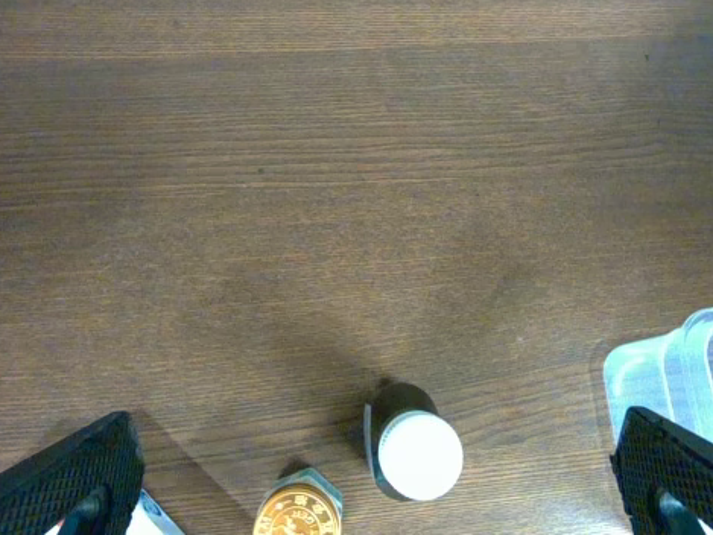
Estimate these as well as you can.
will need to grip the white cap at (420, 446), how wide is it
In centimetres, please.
3.1 cm.

